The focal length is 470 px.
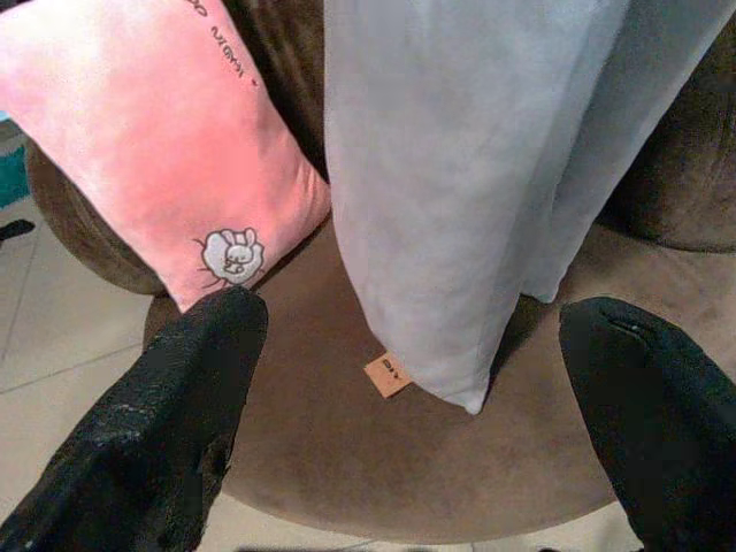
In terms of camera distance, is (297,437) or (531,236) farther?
(297,437)

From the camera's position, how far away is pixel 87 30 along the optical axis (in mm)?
449

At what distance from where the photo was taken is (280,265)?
636 mm

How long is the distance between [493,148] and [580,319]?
0.151 metres

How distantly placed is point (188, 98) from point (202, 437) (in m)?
0.503

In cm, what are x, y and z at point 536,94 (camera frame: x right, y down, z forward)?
(7.2, -7.7, 20.2)

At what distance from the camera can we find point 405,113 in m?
0.247

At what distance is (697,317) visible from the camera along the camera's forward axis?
0.467 m

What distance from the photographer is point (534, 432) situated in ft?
1.484

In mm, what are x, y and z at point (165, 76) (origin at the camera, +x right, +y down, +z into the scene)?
(-210, -202, 479)

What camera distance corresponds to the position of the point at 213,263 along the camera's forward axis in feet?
1.847

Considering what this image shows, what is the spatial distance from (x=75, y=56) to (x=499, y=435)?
1.800 ft

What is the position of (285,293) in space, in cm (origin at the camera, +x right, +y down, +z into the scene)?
(-10.8, 2.6, 60.6)

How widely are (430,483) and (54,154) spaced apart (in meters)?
0.503

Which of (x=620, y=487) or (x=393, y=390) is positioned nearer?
(x=620, y=487)

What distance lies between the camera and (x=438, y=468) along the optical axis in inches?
18.25

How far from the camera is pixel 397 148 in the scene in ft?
0.877

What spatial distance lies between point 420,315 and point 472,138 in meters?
0.164

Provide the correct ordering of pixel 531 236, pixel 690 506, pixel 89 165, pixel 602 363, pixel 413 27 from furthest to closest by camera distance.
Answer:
pixel 89 165 → pixel 531 236 → pixel 413 27 → pixel 602 363 → pixel 690 506

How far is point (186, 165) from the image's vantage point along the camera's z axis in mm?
506

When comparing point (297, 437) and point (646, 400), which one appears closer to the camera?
point (646, 400)

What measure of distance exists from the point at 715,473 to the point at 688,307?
19.66 inches

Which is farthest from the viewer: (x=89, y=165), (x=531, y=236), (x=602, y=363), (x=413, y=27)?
(x=89, y=165)
